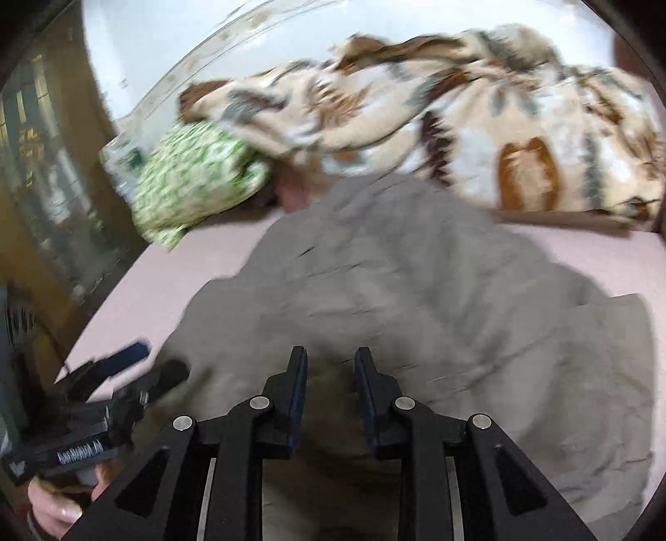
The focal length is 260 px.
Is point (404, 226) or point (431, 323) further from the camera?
point (404, 226)

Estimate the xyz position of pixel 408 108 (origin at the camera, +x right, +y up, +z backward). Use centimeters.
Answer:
(12.2, 27.1, -30.5)

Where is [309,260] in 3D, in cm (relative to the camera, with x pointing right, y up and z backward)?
(-1.5, 2.1, -20.4)

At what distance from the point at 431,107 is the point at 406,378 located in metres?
0.380

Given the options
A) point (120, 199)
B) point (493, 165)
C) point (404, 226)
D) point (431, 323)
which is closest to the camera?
point (431, 323)

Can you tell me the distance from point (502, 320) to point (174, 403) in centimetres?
25.5

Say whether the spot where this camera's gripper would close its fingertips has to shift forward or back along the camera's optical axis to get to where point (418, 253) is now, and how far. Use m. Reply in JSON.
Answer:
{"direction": "forward", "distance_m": 0.039}

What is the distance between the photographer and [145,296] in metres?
0.456

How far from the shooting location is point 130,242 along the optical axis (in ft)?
2.974

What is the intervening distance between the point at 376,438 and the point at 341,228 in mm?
167

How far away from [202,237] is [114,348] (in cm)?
32.6

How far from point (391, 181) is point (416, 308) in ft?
0.411

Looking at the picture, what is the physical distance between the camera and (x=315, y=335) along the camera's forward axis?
162mm

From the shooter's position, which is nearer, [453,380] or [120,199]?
[453,380]

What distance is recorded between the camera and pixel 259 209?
22.20 inches

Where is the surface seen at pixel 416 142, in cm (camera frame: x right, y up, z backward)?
(13.0, 21.5, -32.2)

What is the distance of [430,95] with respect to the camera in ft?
0.936

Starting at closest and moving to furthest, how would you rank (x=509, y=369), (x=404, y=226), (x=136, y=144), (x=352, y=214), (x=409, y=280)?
1. (x=509, y=369)
2. (x=409, y=280)
3. (x=404, y=226)
4. (x=352, y=214)
5. (x=136, y=144)

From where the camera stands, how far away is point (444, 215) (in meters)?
0.177

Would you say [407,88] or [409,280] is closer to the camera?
[409,280]

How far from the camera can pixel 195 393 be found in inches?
6.88

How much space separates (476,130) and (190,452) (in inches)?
17.31

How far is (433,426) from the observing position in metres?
0.063

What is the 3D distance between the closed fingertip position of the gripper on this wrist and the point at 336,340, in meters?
0.024

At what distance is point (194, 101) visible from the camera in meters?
0.470

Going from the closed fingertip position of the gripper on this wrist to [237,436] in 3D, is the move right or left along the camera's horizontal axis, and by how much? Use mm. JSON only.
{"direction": "left", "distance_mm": 26}

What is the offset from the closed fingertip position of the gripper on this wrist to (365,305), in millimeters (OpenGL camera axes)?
(22, 25, -30)
